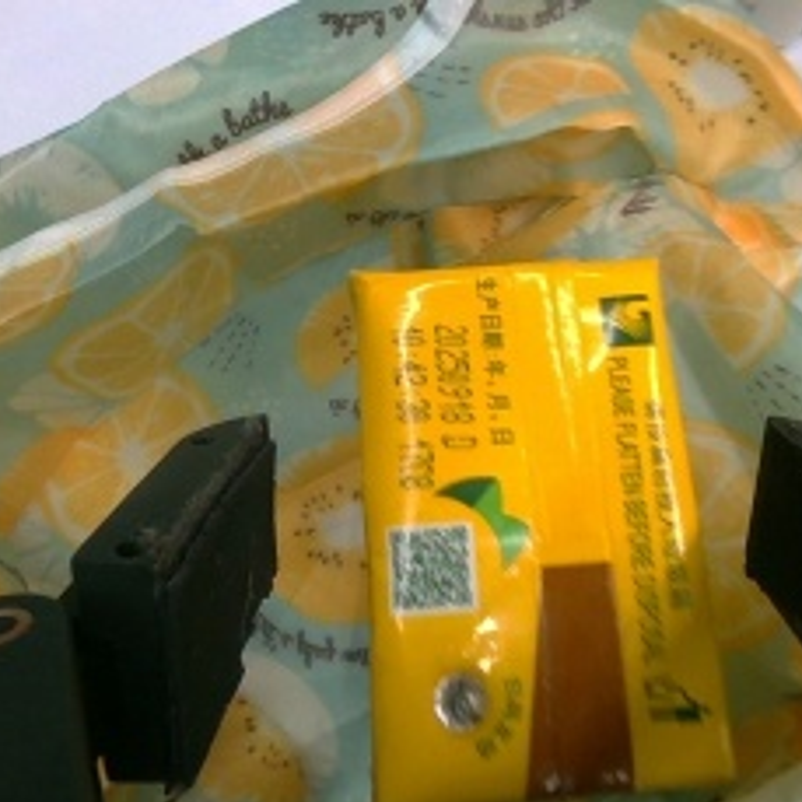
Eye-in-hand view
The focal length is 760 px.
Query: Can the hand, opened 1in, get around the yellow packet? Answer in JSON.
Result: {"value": false}
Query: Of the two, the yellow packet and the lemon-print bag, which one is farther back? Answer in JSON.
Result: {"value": "lemon-print bag"}
